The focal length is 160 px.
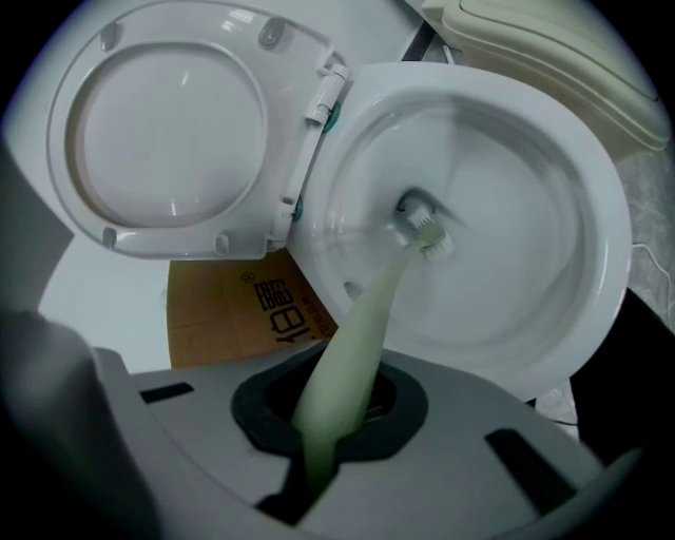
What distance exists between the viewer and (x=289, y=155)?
0.203 metres

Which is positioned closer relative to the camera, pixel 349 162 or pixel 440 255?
pixel 349 162

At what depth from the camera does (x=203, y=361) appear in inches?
7.64

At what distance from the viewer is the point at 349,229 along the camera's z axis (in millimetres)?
303

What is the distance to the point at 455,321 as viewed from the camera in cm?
19.4

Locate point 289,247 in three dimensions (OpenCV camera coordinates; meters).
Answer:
(-0.099, -0.038, 0.322)

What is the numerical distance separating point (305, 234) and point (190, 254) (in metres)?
0.202

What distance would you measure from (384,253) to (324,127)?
0.246 metres

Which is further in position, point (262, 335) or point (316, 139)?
point (262, 335)

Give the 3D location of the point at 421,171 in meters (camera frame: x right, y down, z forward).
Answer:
(0.151, -0.170, 0.243)

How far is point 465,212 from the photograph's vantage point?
22.1 centimetres

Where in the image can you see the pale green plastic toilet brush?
(364, 315)

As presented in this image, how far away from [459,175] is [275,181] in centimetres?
28.7

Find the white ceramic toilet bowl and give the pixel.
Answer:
[569, 211]

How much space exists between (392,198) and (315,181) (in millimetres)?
169

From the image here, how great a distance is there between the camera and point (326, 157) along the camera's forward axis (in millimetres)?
215

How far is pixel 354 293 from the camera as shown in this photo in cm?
26.0

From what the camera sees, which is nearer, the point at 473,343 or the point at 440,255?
the point at 473,343

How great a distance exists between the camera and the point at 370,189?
280mm
